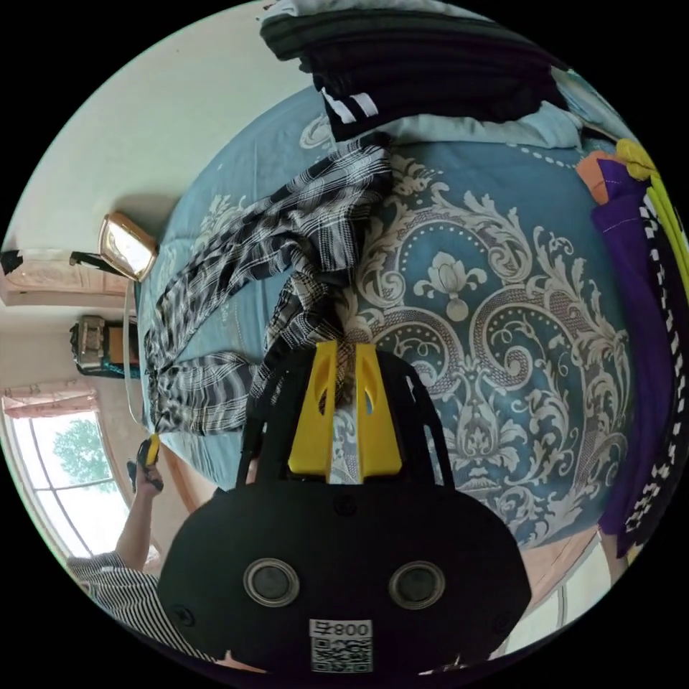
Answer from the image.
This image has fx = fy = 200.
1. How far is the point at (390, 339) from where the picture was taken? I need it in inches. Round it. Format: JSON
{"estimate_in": 7}
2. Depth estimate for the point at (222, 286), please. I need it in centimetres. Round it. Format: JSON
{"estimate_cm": 28}
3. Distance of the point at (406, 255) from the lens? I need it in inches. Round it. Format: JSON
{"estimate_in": 6}
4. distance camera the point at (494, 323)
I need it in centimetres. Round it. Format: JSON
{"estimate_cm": 13}
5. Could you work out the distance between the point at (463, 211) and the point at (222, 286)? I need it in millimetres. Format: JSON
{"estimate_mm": 341}
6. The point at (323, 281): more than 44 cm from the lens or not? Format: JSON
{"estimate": false}
